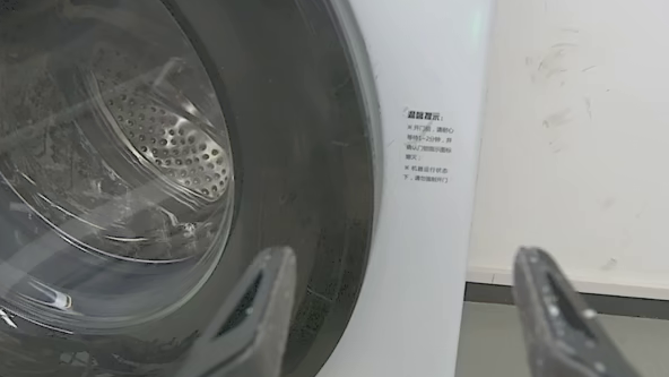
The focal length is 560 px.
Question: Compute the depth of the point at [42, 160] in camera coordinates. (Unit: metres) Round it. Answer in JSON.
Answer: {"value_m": 0.49}

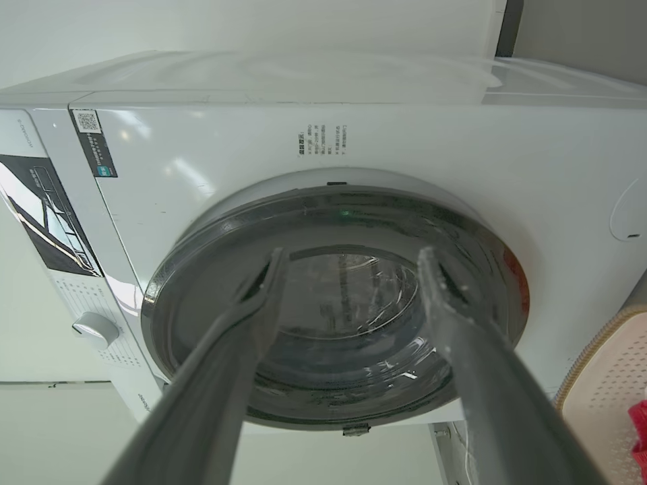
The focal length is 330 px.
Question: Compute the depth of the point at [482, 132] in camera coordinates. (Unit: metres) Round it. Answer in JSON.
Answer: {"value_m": 0.33}

